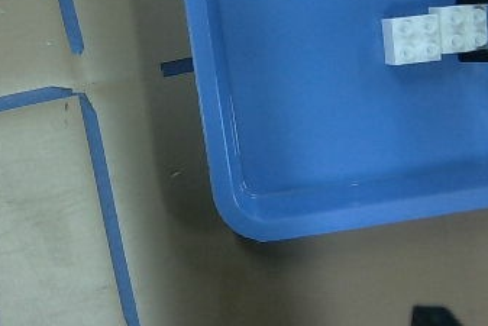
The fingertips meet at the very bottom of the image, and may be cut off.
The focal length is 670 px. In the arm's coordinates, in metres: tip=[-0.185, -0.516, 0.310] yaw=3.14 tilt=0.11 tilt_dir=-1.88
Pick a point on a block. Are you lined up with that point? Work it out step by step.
Block: at (410, 38)
Where the gripper would land: (163, 149)
Offset right in the picture ≈ 0.169 m
Offset up in the picture ≈ 0.074 m
Picture right, in the arm's axes = (cos(yaw), sin(yaw)) = (cos(3.14), sin(3.14)) = (-1.000, 0.002)
Picture up, in the arm's axes = (-sin(yaw), cos(yaw)) = (-0.002, -1.000)
Move = offset right * picture right + offset up * picture up = 0.169 * (-1.000, 0.002) + 0.074 * (-0.002, -1.000) = (-0.169, -0.074) m
Target = tip + move = (-0.185, -0.516) + (-0.169, -0.074) = (-0.354, -0.590) m
Length of the move = sqrt((-0.169)^2 + (-0.074)^2) = 0.184 m
Lined up (within 0.02 m)? 0.184 >= 0.02, so no
